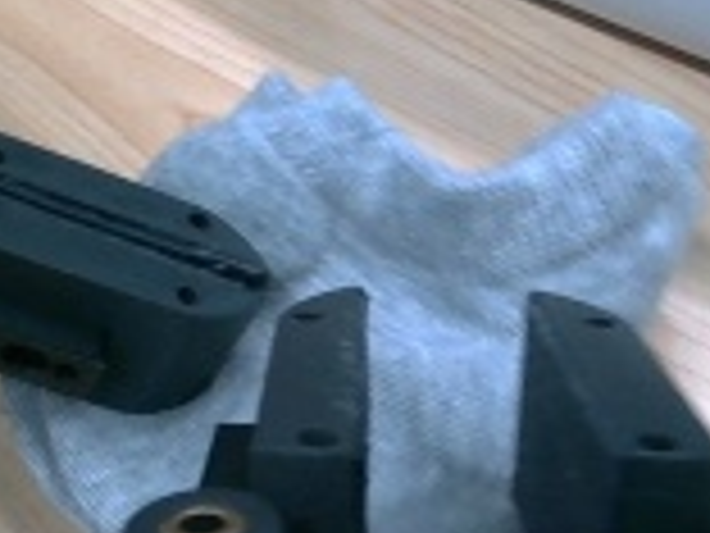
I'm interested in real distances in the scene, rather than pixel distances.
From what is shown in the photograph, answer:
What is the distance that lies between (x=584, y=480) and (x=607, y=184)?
0.04m

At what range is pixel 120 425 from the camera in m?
0.12

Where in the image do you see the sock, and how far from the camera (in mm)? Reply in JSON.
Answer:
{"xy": [434, 275], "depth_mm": 119}

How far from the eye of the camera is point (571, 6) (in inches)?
8.06

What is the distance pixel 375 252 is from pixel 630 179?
3.2 cm

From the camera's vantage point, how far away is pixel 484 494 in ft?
0.33

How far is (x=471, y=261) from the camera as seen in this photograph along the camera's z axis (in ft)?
0.38

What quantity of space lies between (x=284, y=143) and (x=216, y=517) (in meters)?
0.07

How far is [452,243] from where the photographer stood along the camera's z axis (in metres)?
0.12

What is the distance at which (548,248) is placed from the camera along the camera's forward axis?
4.45 inches

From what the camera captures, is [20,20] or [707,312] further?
[20,20]

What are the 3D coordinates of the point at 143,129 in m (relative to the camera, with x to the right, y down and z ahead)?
(-0.041, -0.026, 0.197)

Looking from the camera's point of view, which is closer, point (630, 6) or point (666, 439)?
point (666, 439)

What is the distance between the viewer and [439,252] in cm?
11.6

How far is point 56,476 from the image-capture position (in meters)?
0.12

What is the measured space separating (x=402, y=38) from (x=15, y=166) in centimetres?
10.1

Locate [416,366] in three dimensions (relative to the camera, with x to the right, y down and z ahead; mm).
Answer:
(7, 11, 106)

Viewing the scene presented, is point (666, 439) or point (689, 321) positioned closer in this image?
point (666, 439)
